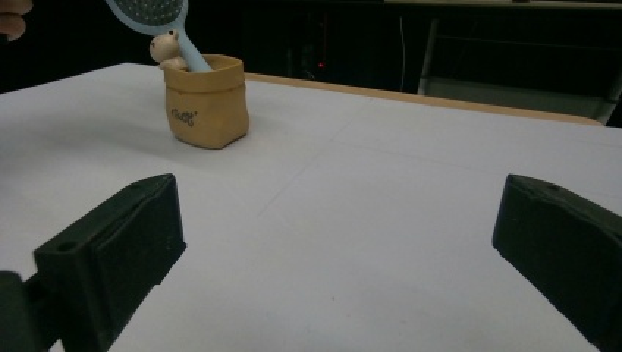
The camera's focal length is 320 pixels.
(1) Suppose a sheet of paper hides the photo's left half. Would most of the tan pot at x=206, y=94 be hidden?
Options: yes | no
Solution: yes
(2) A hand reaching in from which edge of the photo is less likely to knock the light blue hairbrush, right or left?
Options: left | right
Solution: right
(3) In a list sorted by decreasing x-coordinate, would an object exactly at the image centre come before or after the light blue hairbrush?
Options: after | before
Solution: before
